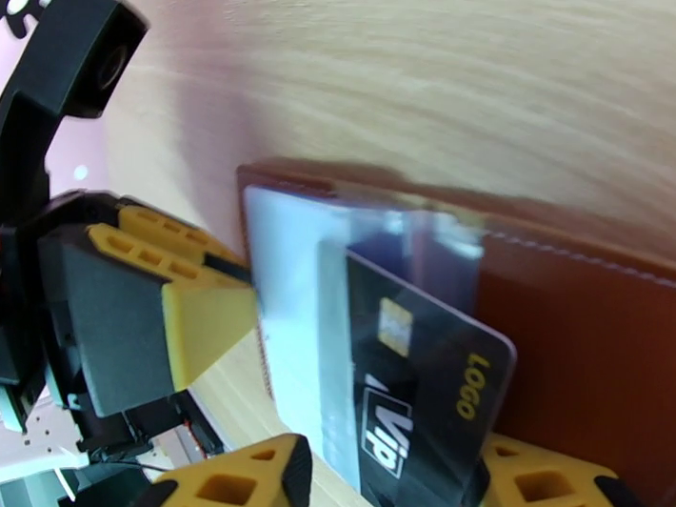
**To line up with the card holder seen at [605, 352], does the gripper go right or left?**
right

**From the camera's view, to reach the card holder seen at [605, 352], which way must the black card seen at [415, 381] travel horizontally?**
right

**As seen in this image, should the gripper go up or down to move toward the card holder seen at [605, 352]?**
up

